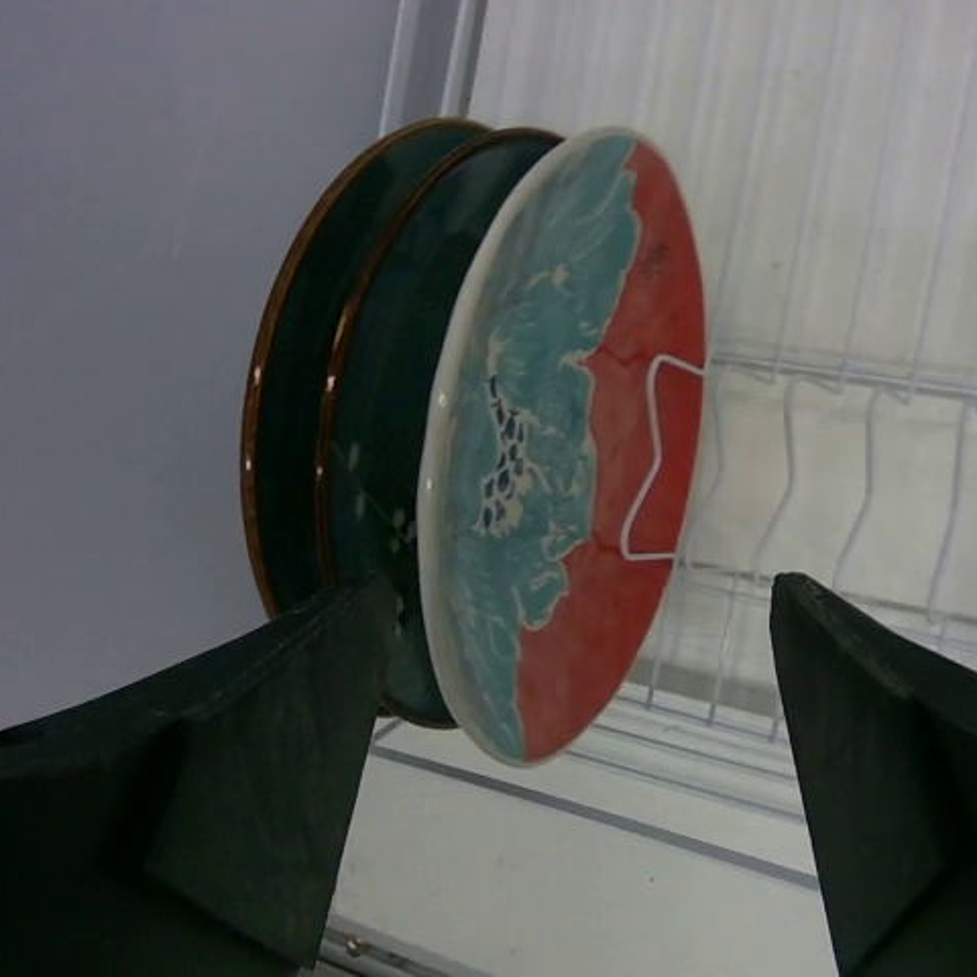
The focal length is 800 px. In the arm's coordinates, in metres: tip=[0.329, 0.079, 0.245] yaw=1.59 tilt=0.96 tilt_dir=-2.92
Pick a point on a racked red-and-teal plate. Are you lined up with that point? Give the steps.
Racked red-and-teal plate: pixel (566, 450)
Where the gripper would land if lowered straight down: (737, 555)
Error right in the image ≈ -0.042 m
Error up in the image ≈ 0.038 m
Image right, in the arm's axes = (cos(yaw), sin(yaw)) = (cos(1.59), sin(1.59)) = (-0.019, 1.000)
Image up, in the arm's axes = (-sin(yaw), cos(yaw)) = (-1.000, -0.019)
Move = error right · image right + error up · image up = -0.042 · (-0.019, 1.000) + 0.038 · (-1.000, -0.019) = (-0.037, -0.043) m
Target = tip + move = (0.329, 0.079) + (-0.037, -0.043) = (0.292, 0.036) m
Length of the move = √((-0.037)² + (-0.043)²) = 0.057 m
Lined up (within 0.02 m)? 0.057 ≥ 0.02, so no
